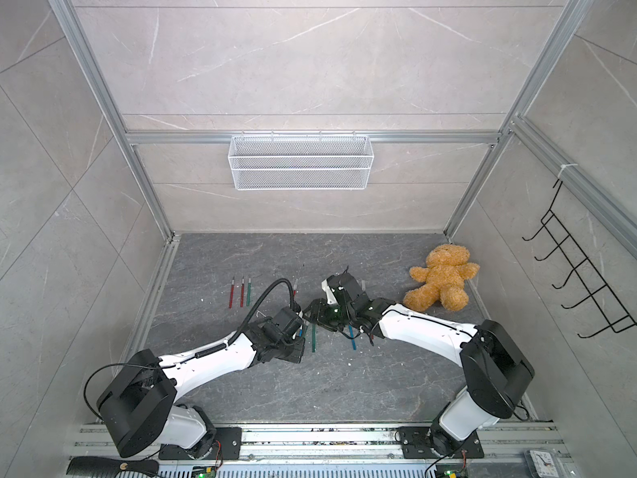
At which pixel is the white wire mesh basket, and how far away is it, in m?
(255, 167), 0.896 m
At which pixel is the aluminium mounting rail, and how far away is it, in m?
(269, 454), 0.743 m
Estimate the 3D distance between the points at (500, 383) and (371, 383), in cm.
44.8
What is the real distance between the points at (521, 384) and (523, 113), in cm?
81.0
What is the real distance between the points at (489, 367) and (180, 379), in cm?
47.2
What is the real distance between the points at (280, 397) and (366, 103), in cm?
88.5
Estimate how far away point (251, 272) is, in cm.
110.6
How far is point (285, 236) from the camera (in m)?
1.223
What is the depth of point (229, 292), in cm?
105.1
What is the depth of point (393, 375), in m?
0.869
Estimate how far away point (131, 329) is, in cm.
101.2
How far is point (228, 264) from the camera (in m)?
1.129
